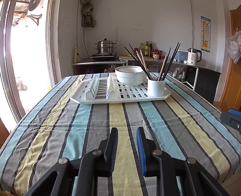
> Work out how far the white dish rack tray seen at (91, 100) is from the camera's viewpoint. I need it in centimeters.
38.2 centimeters.
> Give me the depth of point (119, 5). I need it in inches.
54.9 inches.
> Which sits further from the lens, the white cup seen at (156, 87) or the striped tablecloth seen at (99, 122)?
The white cup.
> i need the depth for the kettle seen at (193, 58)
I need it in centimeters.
121.1 centimeters.
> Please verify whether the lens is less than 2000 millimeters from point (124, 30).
Yep.
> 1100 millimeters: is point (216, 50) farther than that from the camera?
Yep.
